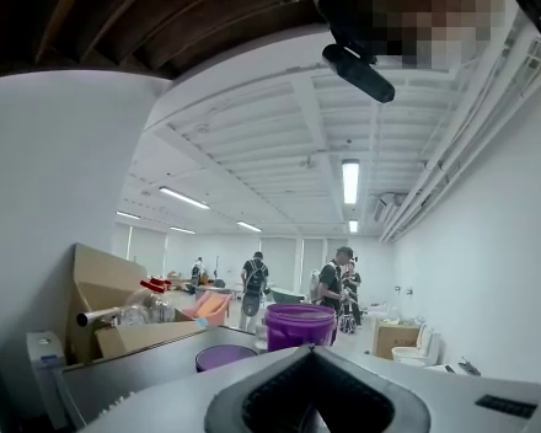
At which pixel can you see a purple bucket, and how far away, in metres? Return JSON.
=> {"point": [300, 325], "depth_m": 0.30}
